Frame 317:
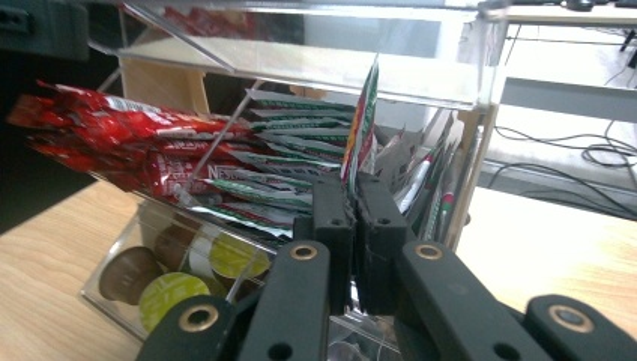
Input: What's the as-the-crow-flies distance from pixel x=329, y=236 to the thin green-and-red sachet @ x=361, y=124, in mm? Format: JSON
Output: {"result_mm": 55}
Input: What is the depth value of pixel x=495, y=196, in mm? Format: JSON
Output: {"result_mm": 488}
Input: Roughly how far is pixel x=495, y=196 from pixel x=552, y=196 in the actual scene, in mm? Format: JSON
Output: {"result_mm": 1289}
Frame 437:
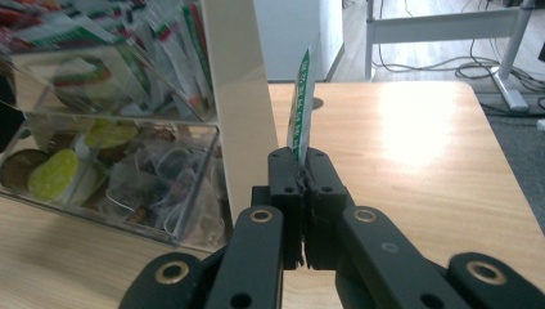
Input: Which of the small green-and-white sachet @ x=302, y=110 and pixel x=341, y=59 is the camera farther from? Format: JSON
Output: {"result": "pixel x=341, y=59"}
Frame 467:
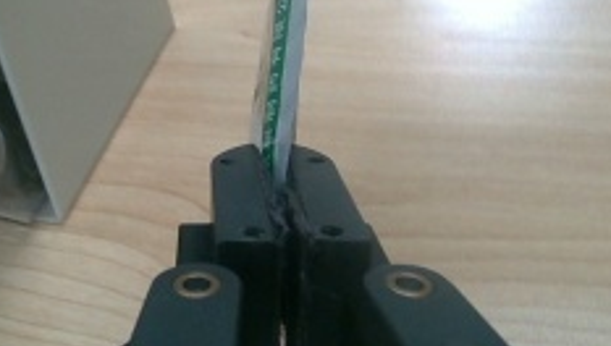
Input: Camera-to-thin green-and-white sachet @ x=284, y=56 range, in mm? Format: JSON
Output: {"result_mm": 111}
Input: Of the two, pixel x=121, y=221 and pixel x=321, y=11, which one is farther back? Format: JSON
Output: {"result": "pixel x=321, y=11"}
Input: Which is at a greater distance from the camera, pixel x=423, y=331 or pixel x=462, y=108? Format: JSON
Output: {"result": "pixel x=462, y=108"}
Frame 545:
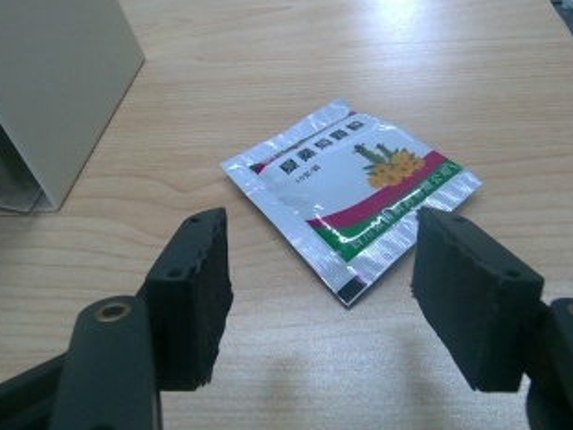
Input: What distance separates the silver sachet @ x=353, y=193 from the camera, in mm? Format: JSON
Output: {"result_mm": 157}
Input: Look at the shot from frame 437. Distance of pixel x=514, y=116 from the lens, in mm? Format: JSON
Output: {"result_mm": 1380}
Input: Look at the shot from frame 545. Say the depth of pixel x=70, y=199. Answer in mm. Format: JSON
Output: {"result_mm": 194}
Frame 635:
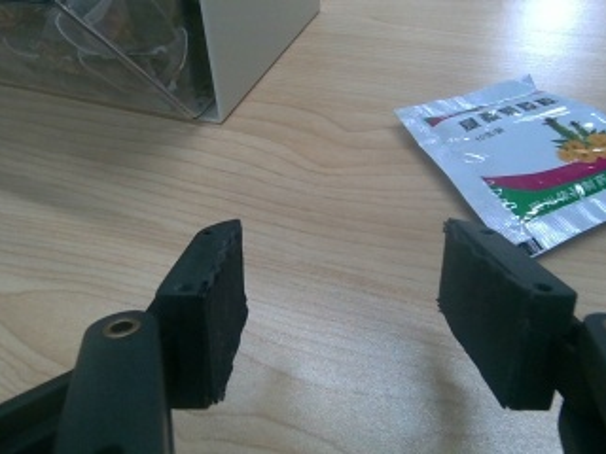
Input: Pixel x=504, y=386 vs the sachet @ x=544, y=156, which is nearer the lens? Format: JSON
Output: {"result": "pixel x=504, y=386"}
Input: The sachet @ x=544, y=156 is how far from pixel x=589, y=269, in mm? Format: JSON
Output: {"result_mm": 45}
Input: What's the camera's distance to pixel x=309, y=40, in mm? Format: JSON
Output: {"result_mm": 246}
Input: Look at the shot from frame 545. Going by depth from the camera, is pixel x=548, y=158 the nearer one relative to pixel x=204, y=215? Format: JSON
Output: {"result": false}
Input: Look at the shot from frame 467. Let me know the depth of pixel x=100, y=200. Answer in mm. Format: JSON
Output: {"result_mm": 211}
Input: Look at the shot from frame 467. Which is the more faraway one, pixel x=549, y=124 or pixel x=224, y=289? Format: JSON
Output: {"result": "pixel x=549, y=124"}
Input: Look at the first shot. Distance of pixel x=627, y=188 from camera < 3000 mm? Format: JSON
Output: {"result": true}
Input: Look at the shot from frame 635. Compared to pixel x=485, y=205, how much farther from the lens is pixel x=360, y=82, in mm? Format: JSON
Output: {"result_mm": 67}
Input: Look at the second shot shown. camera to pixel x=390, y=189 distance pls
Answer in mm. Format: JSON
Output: {"result_mm": 302}
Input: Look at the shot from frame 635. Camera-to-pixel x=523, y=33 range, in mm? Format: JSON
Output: {"result_mm": 222}
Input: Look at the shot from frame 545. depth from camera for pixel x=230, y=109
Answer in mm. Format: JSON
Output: {"result_mm": 215}
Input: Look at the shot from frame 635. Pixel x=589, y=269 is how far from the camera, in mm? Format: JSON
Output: {"result_mm": 131}
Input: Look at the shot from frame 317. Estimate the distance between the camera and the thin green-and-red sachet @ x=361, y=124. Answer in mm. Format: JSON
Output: {"result_mm": 120}
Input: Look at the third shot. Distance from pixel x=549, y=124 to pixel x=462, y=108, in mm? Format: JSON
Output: {"result_mm": 30}
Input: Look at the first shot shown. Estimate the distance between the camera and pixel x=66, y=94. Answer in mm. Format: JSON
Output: {"result_mm": 194}
